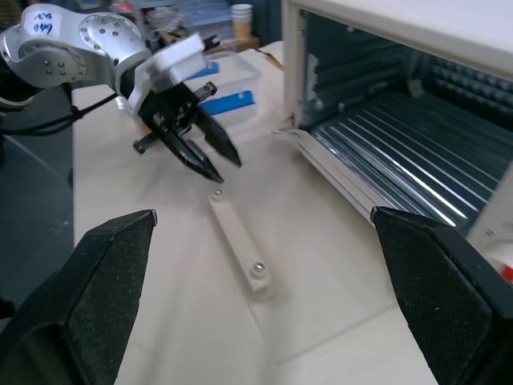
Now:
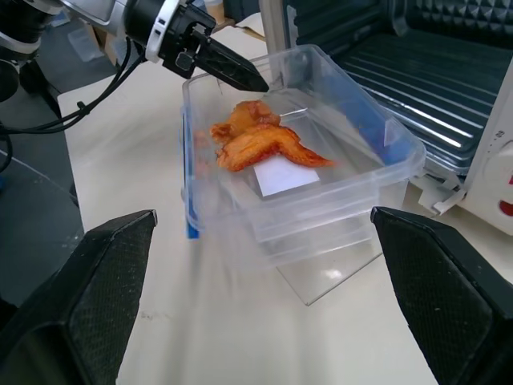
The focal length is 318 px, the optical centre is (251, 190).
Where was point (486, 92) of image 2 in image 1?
[487, 175]
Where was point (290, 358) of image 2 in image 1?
out of view
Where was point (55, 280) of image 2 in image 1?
on the gripper
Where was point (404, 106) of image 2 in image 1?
[406, 172]
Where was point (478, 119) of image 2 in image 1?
[475, 201]
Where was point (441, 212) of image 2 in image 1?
hidden
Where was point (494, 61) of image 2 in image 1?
[498, 143]
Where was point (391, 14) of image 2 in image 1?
[408, 74]
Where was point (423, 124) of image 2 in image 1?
[421, 194]
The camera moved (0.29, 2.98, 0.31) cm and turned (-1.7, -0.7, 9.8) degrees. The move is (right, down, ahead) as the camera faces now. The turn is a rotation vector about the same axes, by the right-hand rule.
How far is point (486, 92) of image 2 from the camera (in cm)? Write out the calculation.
Same point in image 1: (487, 175)
Lens distortion: small
With the camera's turn undone = (487, 175) rotated by (1.7, 0.7, -9.8) degrees = (487, 125)
Disparity in y = 125 − 92 = 33 px
Pixels from centre = 125 − 190 = -65 px
Depth = (focal length × move down − pixels from centre × move ahead) ÷ disparity = (318 × 2.98 − (-65) × 0.31) ÷ 33 = (947.64 − (-20.15)) ÷ 33 = 967.79 ÷ 33 = 29.3 cm
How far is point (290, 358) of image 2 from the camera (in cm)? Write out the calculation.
Same point in image 1: out of view, so can't triangulate
Depth by eye ≈ 20.4 cm
